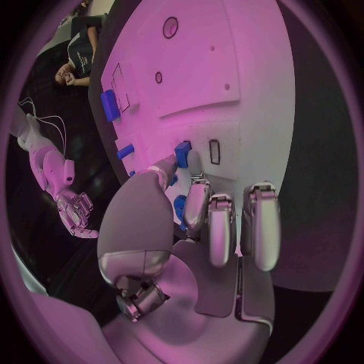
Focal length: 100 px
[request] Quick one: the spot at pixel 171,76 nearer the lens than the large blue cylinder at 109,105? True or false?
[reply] true
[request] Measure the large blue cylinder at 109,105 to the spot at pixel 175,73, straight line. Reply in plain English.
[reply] The real-world distance between the large blue cylinder at 109,105 and the spot at pixel 175,73 is approximately 18.2 cm.
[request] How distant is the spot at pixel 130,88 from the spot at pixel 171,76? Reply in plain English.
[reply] The straight-line distance between the spot at pixel 171,76 and the spot at pixel 130,88 is 8.7 cm.
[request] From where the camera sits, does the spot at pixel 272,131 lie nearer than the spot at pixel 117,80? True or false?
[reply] true
